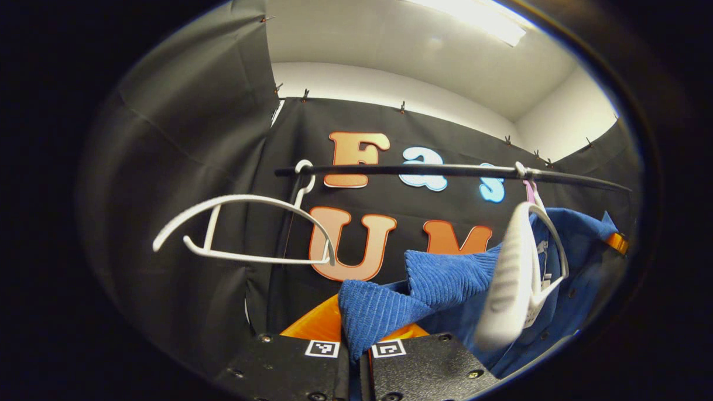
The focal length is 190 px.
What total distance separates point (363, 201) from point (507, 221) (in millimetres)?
738

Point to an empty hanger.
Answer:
(240,227)

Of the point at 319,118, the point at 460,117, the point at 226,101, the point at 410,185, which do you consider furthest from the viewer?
the point at 460,117

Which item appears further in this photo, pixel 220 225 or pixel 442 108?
pixel 442 108

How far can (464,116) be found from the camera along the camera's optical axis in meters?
1.690

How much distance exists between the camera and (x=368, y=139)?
2.728 feet

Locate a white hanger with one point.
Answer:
(512, 280)

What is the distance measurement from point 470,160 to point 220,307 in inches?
53.04

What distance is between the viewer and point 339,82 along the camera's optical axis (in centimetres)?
173.7

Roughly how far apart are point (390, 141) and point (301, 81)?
1.702 m

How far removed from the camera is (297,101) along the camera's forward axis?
949mm

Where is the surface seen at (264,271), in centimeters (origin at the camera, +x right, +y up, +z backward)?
(-36.8, -32.7, -63.9)

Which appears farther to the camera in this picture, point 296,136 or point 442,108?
point 442,108

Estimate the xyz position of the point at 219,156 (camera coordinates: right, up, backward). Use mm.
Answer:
(-478, 176, -507)

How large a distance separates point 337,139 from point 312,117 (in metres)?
0.231

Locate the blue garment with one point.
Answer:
(445, 277)

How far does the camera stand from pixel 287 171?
318 millimetres

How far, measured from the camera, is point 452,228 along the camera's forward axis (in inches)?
27.38

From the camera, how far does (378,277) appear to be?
0.626 meters

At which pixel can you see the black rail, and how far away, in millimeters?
(404,170), 252 millimeters

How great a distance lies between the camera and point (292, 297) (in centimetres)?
61.9
